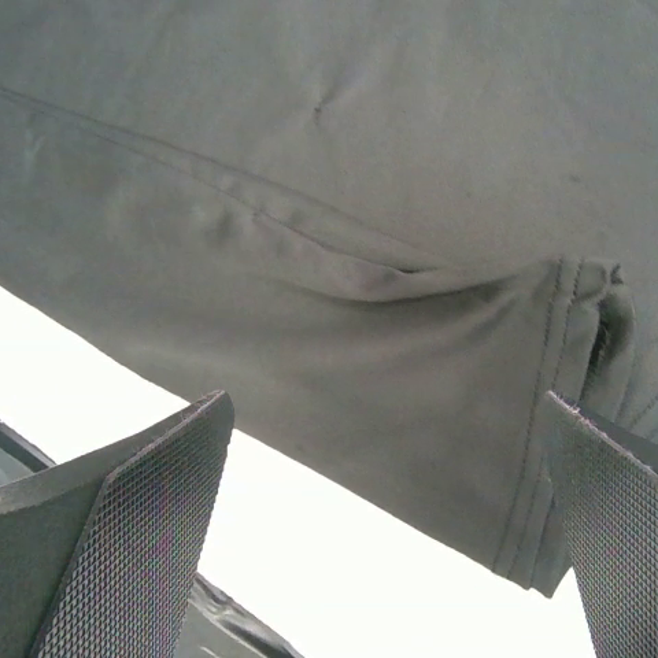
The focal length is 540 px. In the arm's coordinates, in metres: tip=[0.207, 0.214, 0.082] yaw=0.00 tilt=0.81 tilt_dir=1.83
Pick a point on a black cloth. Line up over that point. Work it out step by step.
Black cloth: at (379, 220)
Spot straight below the gripper: (431, 366)
Gap right in the picture ≈ -0.021 m
Gap up in the picture ≈ 0.058 m
Picture right, in the arm's axes = (cos(yaw), sin(yaw)) = (cos(0.00), sin(0.00)) = (1.000, 0.000)
Picture up, in the arm's axes = (-sin(yaw), cos(yaw)) = (0.000, 1.000)
Move = gap right * picture right + gap up * picture up = -0.021 * (1.000, 0.000) + 0.058 * (0.000, 1.000) = (-0.021, 0.058) m
New position = tip + move = (0.207, 0.214) + (-0.021, 0.058) = (0.186, 0.272) m
Distance to move = sqrt((-0.021)^2 + 0.058^2) = 0.062 m
Lined up to begin with (within 0.02 m)? 0.062 >= 0.02, so no
